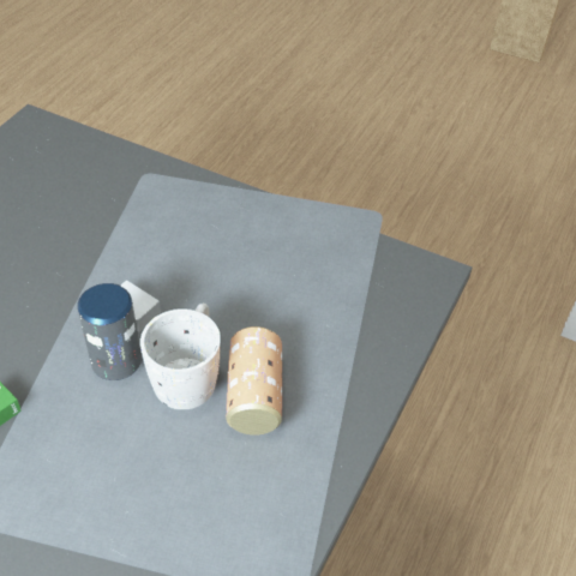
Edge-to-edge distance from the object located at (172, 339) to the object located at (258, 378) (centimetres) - 1.3 centimeters
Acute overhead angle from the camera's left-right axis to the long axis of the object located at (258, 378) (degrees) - 90°
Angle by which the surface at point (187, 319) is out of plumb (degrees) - 2°
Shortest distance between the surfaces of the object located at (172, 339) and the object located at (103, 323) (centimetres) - 1.8 centimeters
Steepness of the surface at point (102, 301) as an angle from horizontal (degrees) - 0°
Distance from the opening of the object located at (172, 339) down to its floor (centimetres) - 8.7 centimeters
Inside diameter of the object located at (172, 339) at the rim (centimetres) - 8.8 centimeters
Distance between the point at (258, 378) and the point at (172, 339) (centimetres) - 13.6 centimeters
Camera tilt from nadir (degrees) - 42°
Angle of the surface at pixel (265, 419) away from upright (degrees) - 0°
